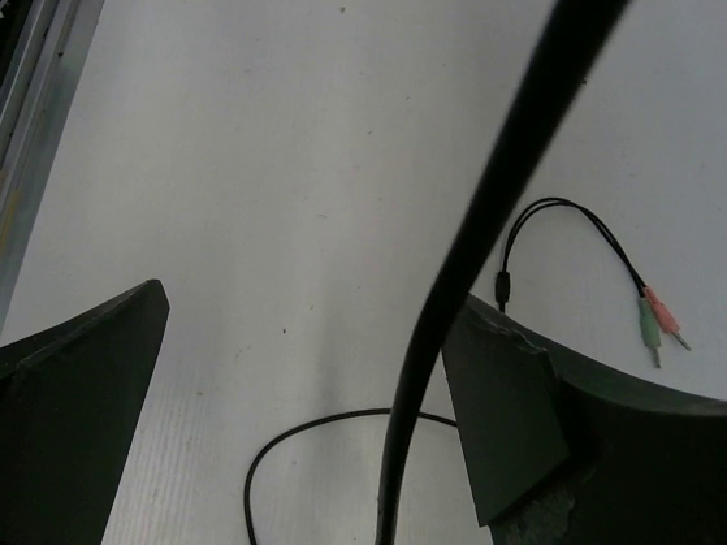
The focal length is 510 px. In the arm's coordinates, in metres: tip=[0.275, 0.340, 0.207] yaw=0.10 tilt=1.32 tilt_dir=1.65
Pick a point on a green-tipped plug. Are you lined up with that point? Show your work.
Green-tipped plug: pixel (649, 329)
Going straight down, the gripper lands at: (292, 391)
Gap right in the picture ≈ 0.236 m
Gap up in the picture ≈ 0.041 m
Picture right, in the arm's axes = (cos(yaw), sin(yaw)) = (cos(0.10), sin(0.10)) = (0.995, 0.100)
Picture up, in the arm's axes = (-sin(yaw), cos(yaw)) = (-0.100, 0.995)
Move = gap right × picture right + gap up × picture up = 0.236 × (0.995, 0.100) + 0.041 × (-0.100, 0.995) = (0.231, 0.064) m
Target = tip + move = (0.275, 0.340) + (0.231, 0.064) = (0.506, 0.404) m
Distance to move = √(0.231² + 0.064²) = 0.240 m
Lined up (within 0.02 m)? 0.240 ≥ 0.02, so no
